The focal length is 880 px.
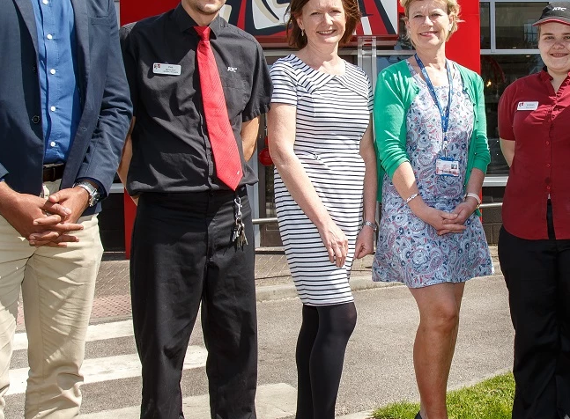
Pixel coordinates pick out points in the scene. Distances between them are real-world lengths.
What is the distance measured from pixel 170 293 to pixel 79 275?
1.50ft

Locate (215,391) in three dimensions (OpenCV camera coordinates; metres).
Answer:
(-0.29, 0.78, 3.85)

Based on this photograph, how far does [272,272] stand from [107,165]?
7.52m

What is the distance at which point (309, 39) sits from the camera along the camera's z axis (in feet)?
13.2

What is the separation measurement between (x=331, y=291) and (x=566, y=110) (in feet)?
4.51

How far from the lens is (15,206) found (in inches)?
118

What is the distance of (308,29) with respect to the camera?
4003 millimetres

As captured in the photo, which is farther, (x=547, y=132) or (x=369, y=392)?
(x=369, y=392)

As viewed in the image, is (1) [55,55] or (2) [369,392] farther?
(2) [369,392]

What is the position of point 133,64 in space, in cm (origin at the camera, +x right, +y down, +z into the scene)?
(-62, -59, 363)

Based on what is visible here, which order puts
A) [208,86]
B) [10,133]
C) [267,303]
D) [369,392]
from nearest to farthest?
[10,133]
[208,86]
[369,392]
[267,303]

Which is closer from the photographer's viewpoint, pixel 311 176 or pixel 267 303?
pixel 311 176

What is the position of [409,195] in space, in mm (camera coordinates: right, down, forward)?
(582, -64, 4101)

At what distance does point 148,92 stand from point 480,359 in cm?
385

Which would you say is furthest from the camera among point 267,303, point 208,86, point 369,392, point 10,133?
point 267,303

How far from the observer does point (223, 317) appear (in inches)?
148

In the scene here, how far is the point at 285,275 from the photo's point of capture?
34.0 feet

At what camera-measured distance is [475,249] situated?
4.20 meters

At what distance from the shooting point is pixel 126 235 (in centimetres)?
1267

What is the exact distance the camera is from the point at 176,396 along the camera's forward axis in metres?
3.70

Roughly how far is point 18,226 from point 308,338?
1.54 metres

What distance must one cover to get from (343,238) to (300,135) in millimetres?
506

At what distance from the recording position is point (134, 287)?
365 centimetres
